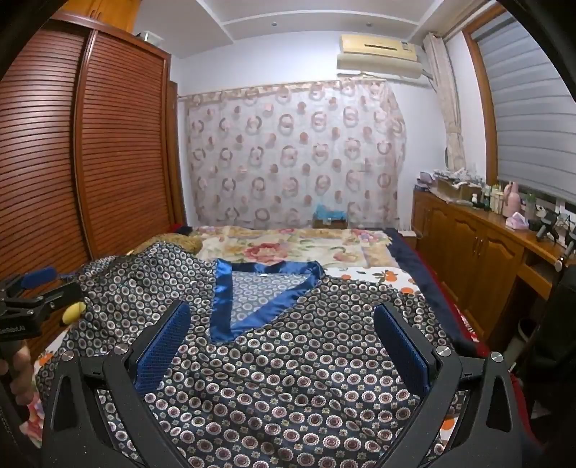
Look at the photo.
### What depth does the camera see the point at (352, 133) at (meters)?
1.89 m

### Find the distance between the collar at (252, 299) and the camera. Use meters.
0.38 m

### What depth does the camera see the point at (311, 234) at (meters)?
1.49 m

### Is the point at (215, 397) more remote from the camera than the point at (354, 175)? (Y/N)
N

